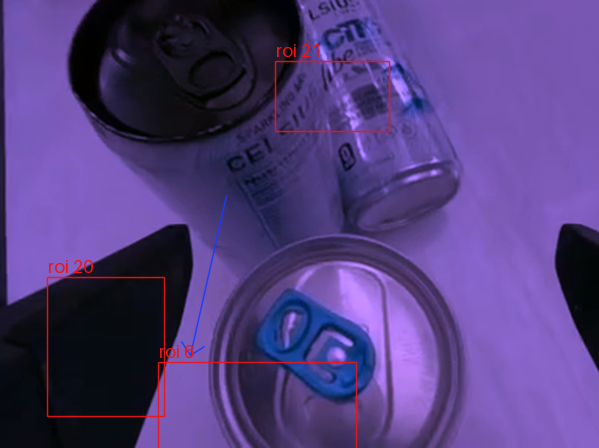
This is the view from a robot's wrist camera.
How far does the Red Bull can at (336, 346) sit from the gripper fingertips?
2 centimetres
